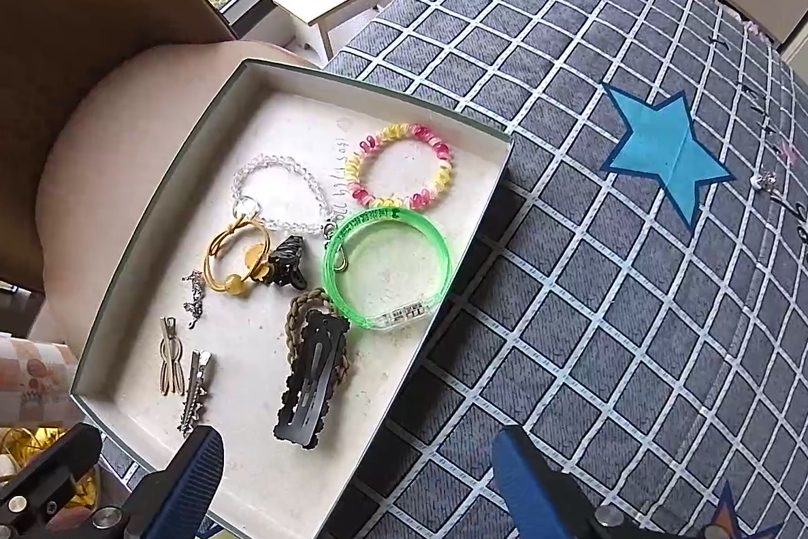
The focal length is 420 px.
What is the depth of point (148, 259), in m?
0.284
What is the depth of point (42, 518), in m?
0.099
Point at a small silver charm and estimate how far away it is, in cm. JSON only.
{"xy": [195, 280], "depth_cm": 27.8}
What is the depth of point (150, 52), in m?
0.507
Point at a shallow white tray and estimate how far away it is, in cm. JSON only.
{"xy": [278, 493], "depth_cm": 25.5}
